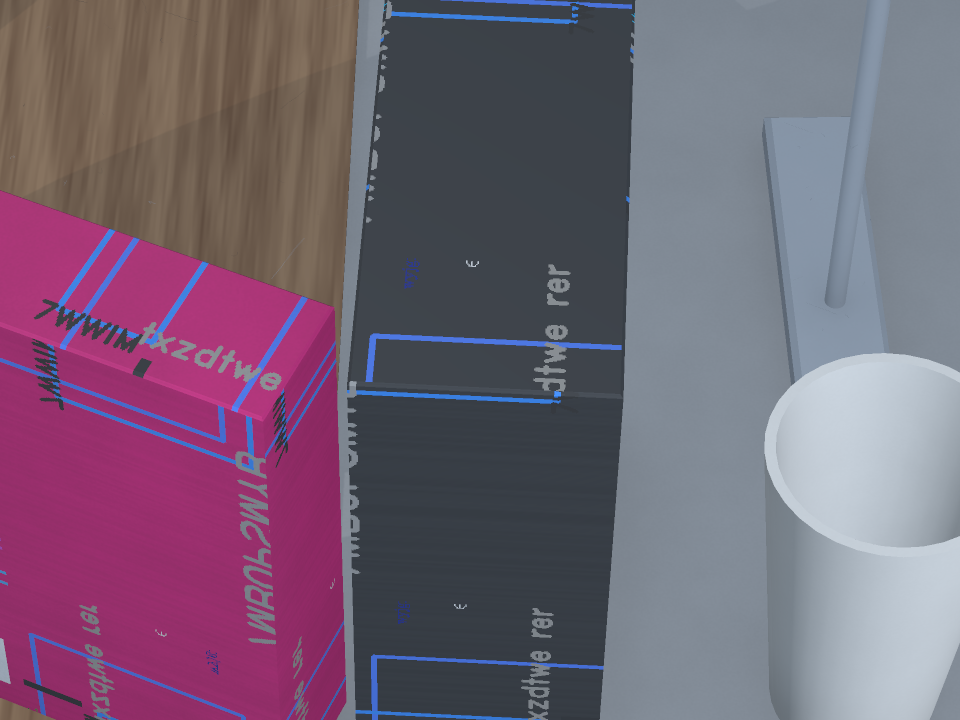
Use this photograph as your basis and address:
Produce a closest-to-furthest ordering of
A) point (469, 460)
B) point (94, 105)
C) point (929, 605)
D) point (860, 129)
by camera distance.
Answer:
point (469, 460) → point (929, 605) → point (860, 129) → point (94, 105)

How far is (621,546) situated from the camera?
0.986 m

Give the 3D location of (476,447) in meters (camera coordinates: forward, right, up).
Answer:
(0.781, -0.001, -0.020)

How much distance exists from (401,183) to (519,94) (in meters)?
0.041

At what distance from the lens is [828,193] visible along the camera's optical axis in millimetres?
1061

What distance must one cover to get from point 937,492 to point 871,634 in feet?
0.177

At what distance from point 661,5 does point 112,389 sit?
0.378 metres

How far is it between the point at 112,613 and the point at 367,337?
0.495 ft

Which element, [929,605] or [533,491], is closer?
[533,491]

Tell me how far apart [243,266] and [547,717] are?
240mm

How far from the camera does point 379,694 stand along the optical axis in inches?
33.93

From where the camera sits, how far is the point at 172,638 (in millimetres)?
882

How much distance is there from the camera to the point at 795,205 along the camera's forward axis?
1058 millimetres

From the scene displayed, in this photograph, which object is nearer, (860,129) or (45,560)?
(45,560)

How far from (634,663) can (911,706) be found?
3.33 inches

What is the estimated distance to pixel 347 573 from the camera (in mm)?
979

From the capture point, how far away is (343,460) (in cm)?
100.5

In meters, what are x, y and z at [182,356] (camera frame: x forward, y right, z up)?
(0.803, -0.071, 0.001)

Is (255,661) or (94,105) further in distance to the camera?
(94,105)

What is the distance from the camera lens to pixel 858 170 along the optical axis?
98.3 centimetres

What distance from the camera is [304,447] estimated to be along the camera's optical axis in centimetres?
82.9

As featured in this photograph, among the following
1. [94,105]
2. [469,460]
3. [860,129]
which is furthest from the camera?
[94,105]

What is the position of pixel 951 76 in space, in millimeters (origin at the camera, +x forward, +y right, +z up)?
(1112, 156, 94)
